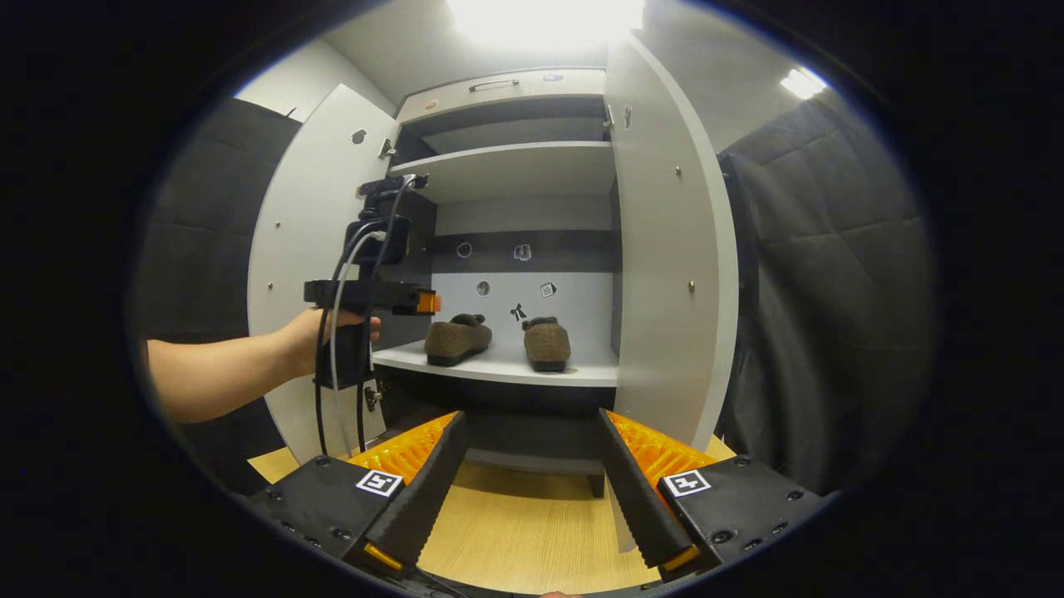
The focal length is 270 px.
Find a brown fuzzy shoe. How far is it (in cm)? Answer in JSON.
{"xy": [549, 350], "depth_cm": 42.3}
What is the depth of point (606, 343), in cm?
65.0
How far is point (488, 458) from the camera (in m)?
0.395
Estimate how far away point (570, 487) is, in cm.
43.0
